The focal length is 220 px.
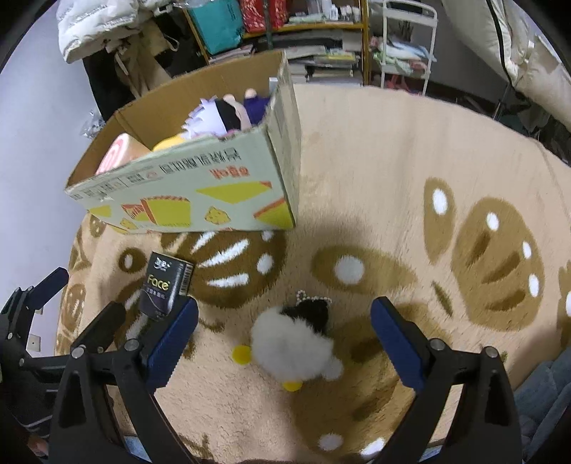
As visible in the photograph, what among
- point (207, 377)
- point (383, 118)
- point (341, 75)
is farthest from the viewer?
point (341, 75)

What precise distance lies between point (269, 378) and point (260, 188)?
5.90 inches

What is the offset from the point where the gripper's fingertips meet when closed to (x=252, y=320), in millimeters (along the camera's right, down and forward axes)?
(-28, 34, 47)

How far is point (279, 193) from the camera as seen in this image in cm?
14.9

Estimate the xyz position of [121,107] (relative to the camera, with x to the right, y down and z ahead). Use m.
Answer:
(-0.702, -0.559, 0.627)

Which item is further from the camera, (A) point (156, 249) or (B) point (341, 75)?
(B) point (341, 75)

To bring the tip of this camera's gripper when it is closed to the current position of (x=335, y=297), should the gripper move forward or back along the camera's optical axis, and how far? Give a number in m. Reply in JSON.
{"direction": "forward", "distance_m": 0.045}

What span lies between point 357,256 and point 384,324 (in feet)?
0.318

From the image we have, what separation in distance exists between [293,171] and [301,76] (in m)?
0.889

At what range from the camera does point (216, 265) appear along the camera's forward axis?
0.206m

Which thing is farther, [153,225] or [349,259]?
[153,225]

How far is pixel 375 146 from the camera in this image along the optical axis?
0.229 m

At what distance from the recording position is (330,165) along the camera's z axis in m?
0.227

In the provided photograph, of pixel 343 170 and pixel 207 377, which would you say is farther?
pixel 343 170

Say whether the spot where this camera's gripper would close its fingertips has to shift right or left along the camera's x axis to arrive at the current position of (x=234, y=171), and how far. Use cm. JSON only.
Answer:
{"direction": "left", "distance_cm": 3.2}

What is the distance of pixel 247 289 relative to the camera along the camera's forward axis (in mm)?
190

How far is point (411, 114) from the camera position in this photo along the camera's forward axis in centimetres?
24.9

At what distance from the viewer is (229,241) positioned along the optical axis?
0.213 m

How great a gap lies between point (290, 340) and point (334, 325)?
0.047 m

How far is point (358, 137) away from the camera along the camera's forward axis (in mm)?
239

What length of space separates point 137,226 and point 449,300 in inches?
12.98

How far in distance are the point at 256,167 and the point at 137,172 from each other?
0.085m

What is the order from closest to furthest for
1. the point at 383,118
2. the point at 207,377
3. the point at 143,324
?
the point at 207,377
the point at 143,324
the point at 383,118

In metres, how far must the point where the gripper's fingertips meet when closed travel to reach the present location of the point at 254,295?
0.064

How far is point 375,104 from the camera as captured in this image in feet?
0.880

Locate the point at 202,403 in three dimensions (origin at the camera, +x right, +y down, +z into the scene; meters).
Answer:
(-0.077, 0.156, 0.152)

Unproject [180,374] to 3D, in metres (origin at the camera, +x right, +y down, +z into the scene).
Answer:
(-0.103, 0.136, 0.169)
